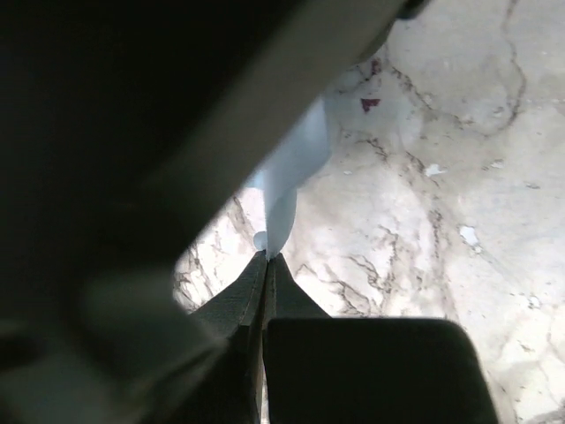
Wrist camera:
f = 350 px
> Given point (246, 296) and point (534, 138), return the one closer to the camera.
Point (246, 296).
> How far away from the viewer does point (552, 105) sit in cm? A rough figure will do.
About 14 cm.
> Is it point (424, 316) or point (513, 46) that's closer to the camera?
Point (513, 46).
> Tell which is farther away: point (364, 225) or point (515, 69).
Point (364, 225).
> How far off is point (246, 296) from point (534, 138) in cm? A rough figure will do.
About 14 cm.
